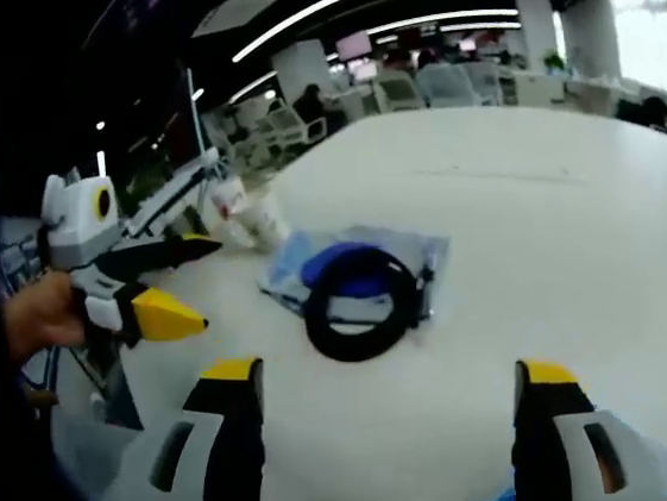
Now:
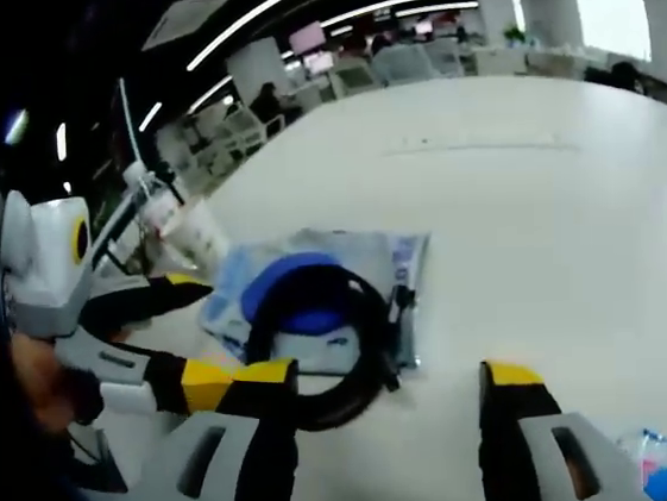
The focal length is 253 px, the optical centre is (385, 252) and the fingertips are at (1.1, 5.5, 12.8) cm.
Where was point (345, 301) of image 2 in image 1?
[385, 276]
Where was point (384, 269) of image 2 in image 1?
[416, 257]
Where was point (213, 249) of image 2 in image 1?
[276, 230]
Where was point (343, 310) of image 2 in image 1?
[383, 282]
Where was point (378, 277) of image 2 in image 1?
[411, 261]
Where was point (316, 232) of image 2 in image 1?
[367, 228]
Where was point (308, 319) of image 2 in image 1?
[356, 287]
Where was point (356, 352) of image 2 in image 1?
[389, 309]
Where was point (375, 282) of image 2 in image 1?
[408, 264]
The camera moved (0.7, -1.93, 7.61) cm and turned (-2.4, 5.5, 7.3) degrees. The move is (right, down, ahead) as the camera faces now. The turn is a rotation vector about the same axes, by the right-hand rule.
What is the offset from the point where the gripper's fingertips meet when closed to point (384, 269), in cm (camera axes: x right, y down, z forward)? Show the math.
Match in image 1: (416, 257)
Lens distortion: small
With the camera's turn undone = (416, 257) rotated by (2.4, -5.5, -7.3) degrees = (391, 244)
Parallax in y = 244 − 269 = -25 px
Pixels from centre = 244 − 252 = -8 px
Depth = (focal length × move down − pixels from centre × move ahead) ÷ parallax = (253 × (-1.93) − (-8) × 7.61) ÷ (-25) = (-488.29 − (-60.88)) ÷ (-25) = -427.41 ÷ (-25) = 17.1 cm
Right of the camera = (x − centre x) × depth ÷ focal length = (384 − 385) × 17.1 ÷ 253 = -0.1 cm
Down from the camera = (y − centre y) × depth ÷ focal length = (269 − 252) × 17.1 ÷ 253 = 1.1 cm
From the fingertips = (right, down, depth) − fingertips = (-0.1, 1.1, 17.1) − (1.1, 5.5, 12.8) = (-1.2, -4.4, 4.3) cm
Between the fingers? no
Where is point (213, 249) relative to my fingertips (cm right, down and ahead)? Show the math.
Match in image 1: (276, 230)
Lens distortion: too large to triangulate
Estimated depth ≈ 24.8 cm
Right of the camera ≈ -20.3 cm
Down from the camera ≈ -0.3 cm
From the fingertips = (right, down, depth) − fingertips = (-20.3, -0.3, 24.8) − (1.1, 5.5, 12.8) = (-21.4, -5.8, 12.0) cm
Between the fingers? no
